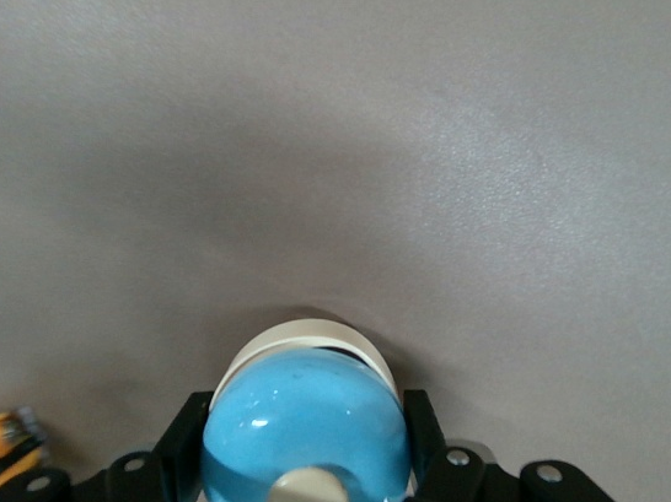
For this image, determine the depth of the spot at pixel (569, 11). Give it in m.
0.140

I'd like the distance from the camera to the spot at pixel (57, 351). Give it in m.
0.164

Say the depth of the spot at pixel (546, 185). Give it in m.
0.149

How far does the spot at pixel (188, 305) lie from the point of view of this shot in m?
0.160

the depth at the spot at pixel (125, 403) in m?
0.166

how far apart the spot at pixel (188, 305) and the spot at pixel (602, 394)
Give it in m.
0.143

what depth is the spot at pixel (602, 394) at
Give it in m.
0.160

